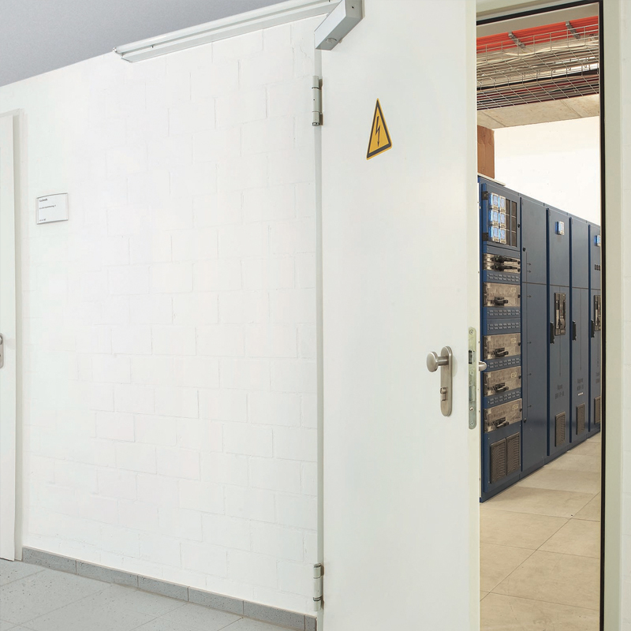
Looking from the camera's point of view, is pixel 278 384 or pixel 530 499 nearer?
pixel 278 384

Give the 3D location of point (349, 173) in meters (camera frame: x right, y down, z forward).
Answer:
(0.11, -0.48, 2.01)

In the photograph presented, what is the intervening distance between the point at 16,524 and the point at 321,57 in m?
2.71

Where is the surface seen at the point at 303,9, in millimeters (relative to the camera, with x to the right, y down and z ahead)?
(-45, -1132, 2223)

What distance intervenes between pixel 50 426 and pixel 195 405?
93 centimetres

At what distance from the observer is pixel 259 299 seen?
7.89 feet

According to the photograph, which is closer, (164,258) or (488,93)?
(164,258)

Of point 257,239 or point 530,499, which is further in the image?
point 530,499

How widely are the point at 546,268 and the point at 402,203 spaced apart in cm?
368

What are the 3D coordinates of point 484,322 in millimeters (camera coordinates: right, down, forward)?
(1098, 49, 3895)

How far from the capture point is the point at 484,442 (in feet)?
12.8

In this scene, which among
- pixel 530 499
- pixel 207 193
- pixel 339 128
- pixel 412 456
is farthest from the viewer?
pixel 530 499

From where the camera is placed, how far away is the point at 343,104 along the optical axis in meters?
2.05

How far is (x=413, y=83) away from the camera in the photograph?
1.56 metres

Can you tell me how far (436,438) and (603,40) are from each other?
132 centimetres

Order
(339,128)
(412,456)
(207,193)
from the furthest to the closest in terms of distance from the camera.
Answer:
(207,193) → (339,128) → (412,456)

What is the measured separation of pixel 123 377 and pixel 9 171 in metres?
1.28

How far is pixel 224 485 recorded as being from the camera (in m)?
2.49

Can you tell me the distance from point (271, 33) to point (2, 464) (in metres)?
2.48

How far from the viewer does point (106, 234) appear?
2.82 metres

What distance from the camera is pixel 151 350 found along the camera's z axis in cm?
269

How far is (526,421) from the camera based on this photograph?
448cm

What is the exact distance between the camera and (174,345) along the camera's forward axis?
8.61ft
